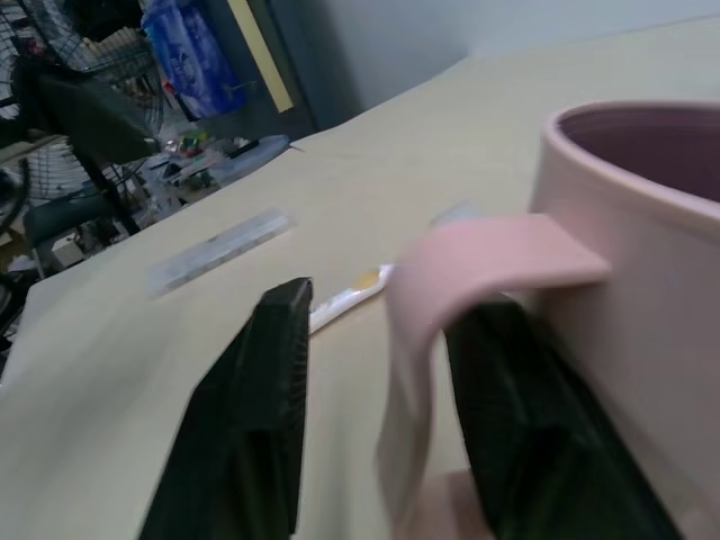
From where this photo was taken, how far away is the spot at pixel column 506, row 303?
A. 14.6 cm B. 3.8 cm C. 7.4 cm D. 28.9 cm
C.
Does the spot at pixel column 629, row 335 lie farther from the camera than the spot at pixel column 281, row 20?
A. No B. Yes
A.
What is the depth value of the spot at pixel column 279, row 327?
A. 3.8 cm B. 7.2 cm C. 26.0 cm D. 13.7 cm
B.
depth of the spot at pixel column 468, row 201
A. 30.6 cm B. 52.0 cm
A.
Depth estimate for the spot at pixel column 285, row 485, please.
A. 4.1 cm B. 6.6 cm
B.
Please report the distance between the lens and the spot at pixel column 624, row 342.
A. 6.1 cm B. 2.9 cm
A.
